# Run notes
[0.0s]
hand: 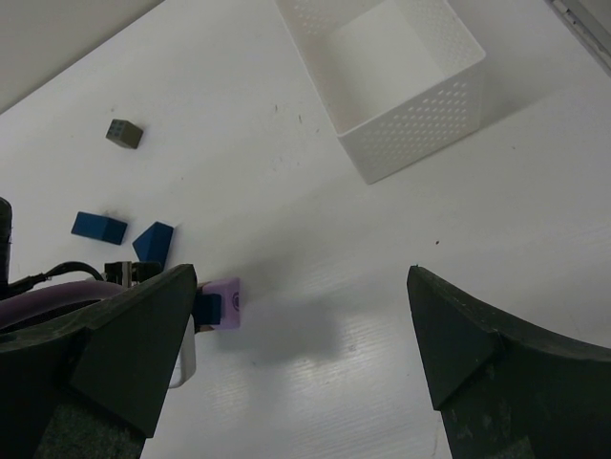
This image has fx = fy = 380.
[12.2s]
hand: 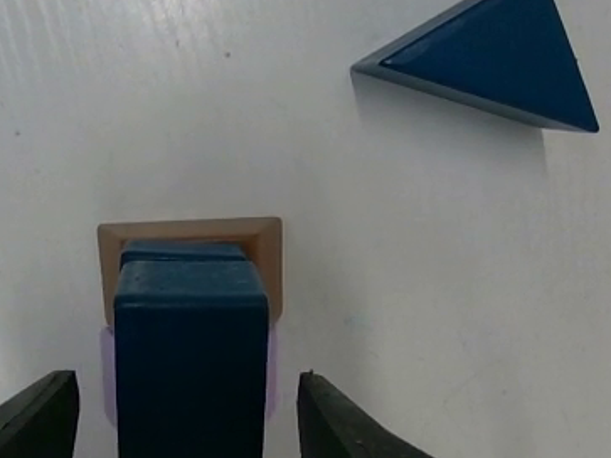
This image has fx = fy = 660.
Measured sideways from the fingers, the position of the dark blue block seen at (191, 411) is 0.2 cm right.
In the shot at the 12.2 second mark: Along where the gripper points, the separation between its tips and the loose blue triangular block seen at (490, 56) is 5.8 cm.
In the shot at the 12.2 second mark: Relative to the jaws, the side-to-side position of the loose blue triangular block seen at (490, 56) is 6.9 cm right.
